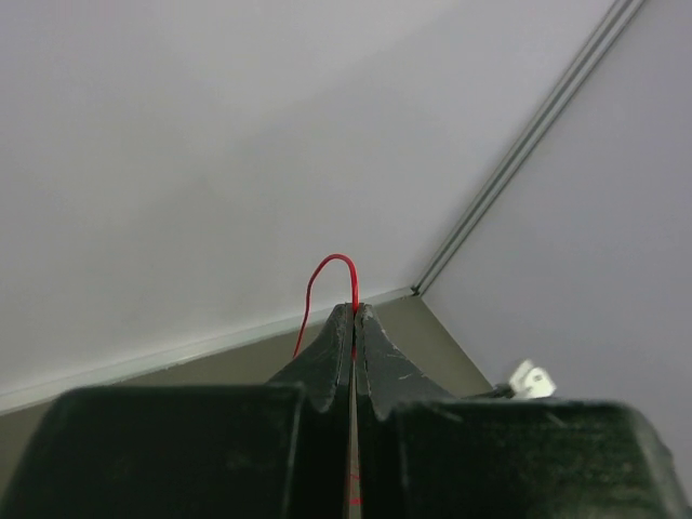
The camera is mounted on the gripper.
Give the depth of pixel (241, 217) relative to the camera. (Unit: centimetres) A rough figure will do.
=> That's 56 centimetres.
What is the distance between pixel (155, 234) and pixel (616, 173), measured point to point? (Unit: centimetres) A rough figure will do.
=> Straight line: 73 centimetres.
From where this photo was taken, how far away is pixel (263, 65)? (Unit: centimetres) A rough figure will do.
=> I'd estimate 43 centimetres.
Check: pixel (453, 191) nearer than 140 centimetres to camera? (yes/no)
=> yes
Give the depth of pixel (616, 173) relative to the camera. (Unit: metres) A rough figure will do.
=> The depth is 0.72 metres.
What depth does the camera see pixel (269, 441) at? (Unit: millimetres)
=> That's 32 millimetres.
